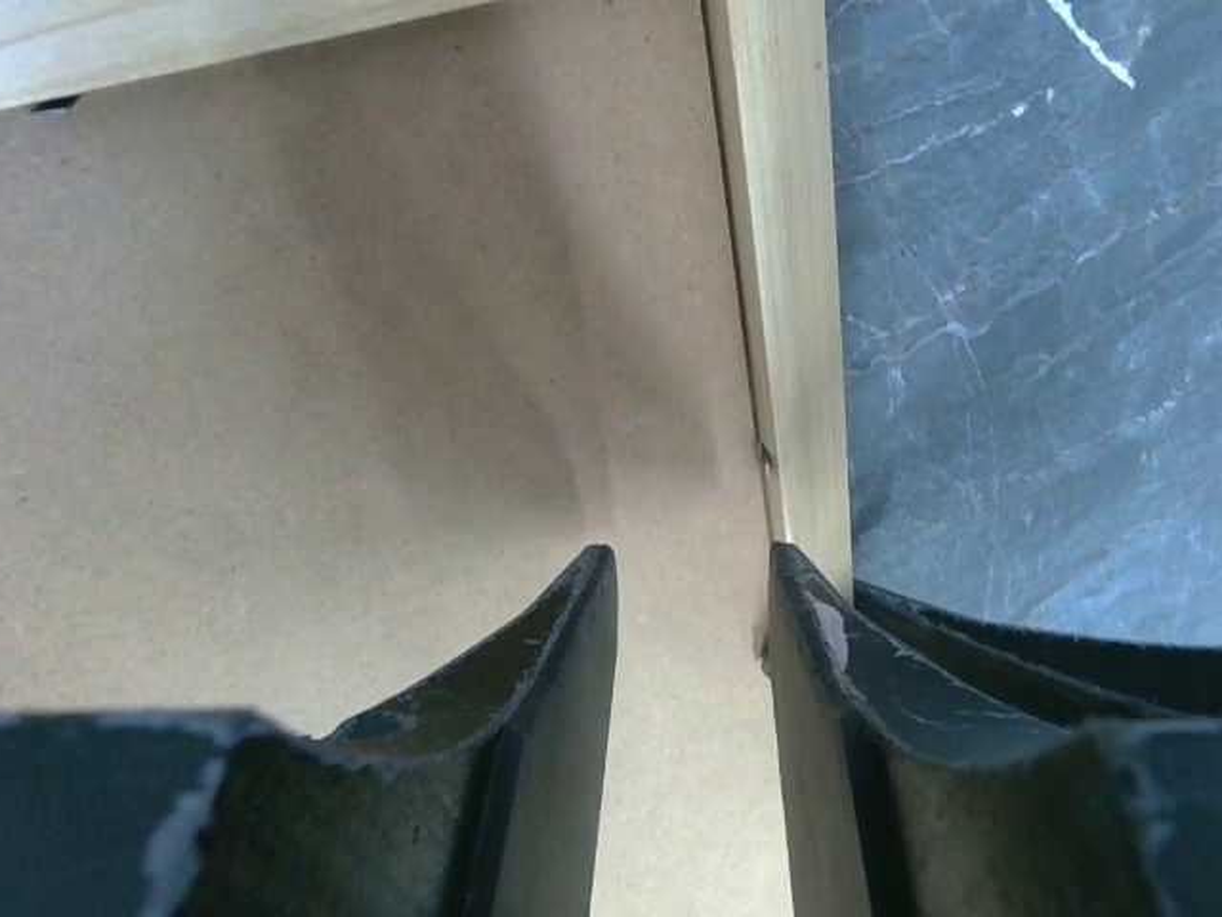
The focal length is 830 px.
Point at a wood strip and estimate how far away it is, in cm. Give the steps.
Location: (802, 430)
Endpoints: (742, 299), (838, 294)
Span in the image = sqrt((838 - 742)^2 + (299 - 294)^2) = 96 px
True span ≈ 1.7 cm
Distance from the camera = focal length * true span / span in the image = 830 * 1.7 / 96 = 14.7 cm
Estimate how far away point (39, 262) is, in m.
0.105
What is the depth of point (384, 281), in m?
0.123
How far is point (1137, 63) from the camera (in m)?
0.161
